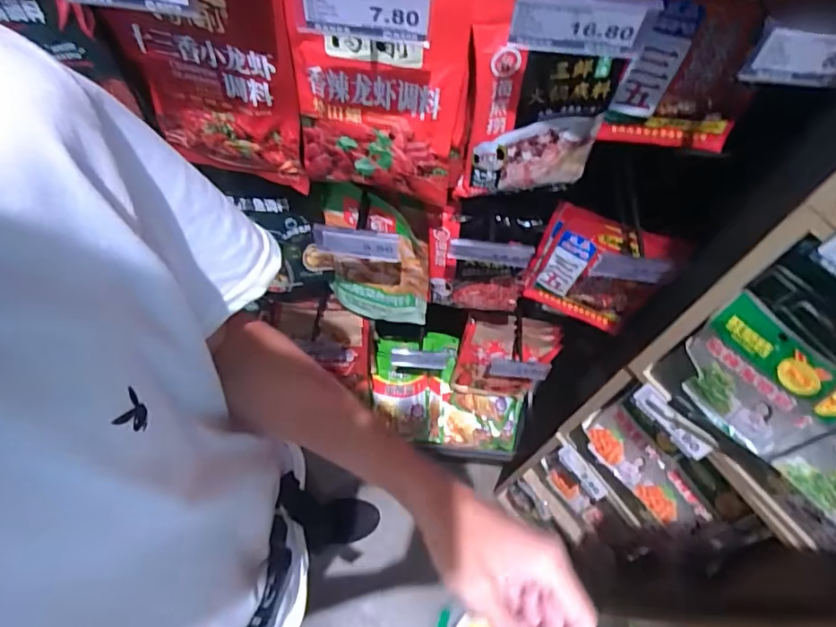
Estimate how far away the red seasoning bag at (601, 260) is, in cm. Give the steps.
Endpoints: (545, 227), (671, 277)
True size ≈ 19.7 cm
Size in the image = sqrt((671 - 545)^2 + (277 - 227)^2) = 136 px
Focal length ≈ 550 px
Distance from the camera = focal length * true size / size in the image = 550 * 19.7 / 136 = 79.7 cm
